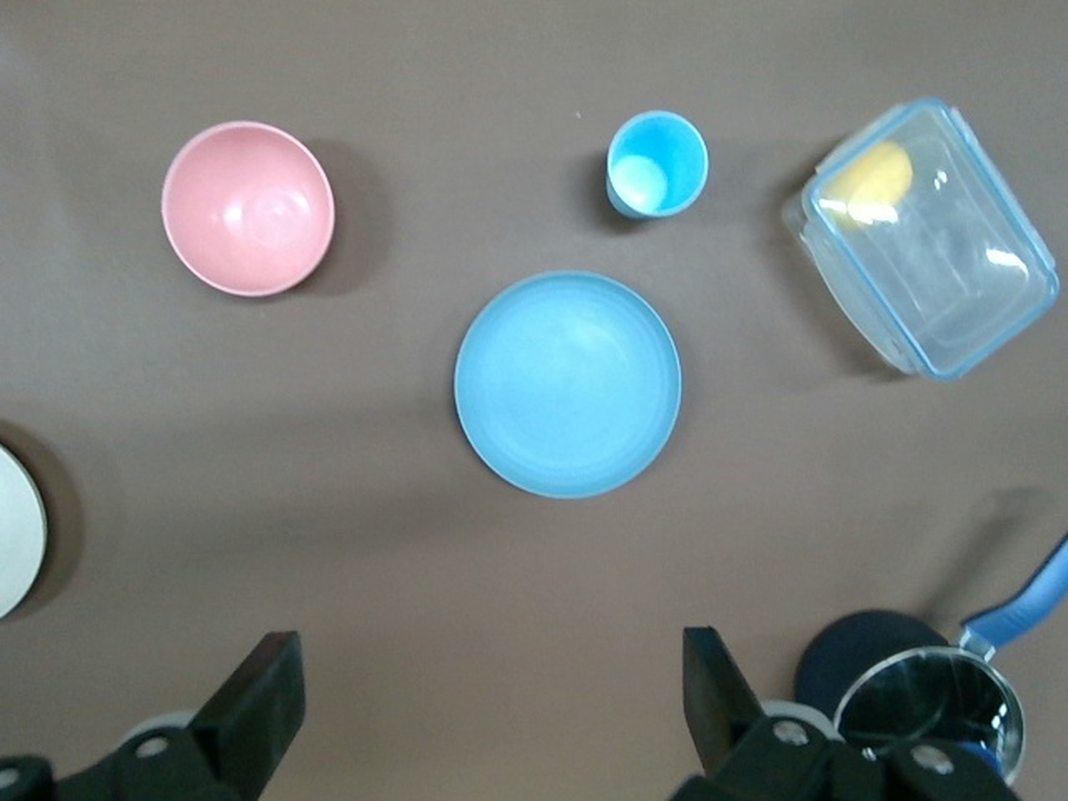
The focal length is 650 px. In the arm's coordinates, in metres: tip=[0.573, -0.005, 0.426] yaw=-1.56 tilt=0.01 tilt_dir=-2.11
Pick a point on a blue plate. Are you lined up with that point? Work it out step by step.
Blue plate: at (569, 374)
Where the gripper would land: (517, 411)
Error right in the image ≈ 0.048 m
Error up in the image ≈ 0.032 m
Image right, in the arm's axes = (cos(yaw), sin(yaw)) = (cos(-1.56), sin(-1.56)) = (0.011, -1.000)
Image up, in the arm's axes = (-sin(yaw), cos(yaw)) = (1.000, 0.011)
Move = error right · image right + error up · image up = 0.048 · (0.011, -1.000) + 0.032 · (1.000, 0.011) = (0.033, -0.048) m
New position = tip + move = (0.573, -0.005) + (0.033, -0.048) = (0.606, -0.053) m
Length of the move = √(0.033² + (-0.048)²) = 0.058 m
Lined up (within 0.02 m)? 0.058 ≥ 0.02, so no
